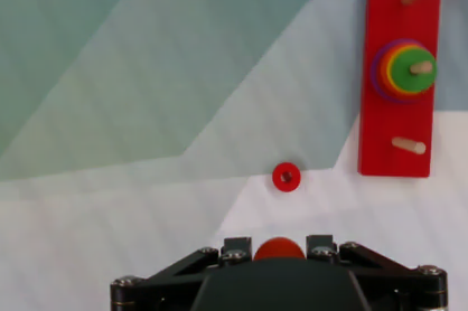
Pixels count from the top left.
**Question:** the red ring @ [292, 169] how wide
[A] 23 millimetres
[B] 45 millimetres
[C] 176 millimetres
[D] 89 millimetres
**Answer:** A

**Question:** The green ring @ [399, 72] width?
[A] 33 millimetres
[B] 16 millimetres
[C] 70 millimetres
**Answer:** A

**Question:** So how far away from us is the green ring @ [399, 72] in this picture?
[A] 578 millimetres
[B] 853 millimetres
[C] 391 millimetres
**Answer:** C

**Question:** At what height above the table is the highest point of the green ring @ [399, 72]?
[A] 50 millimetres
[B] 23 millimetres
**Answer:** A

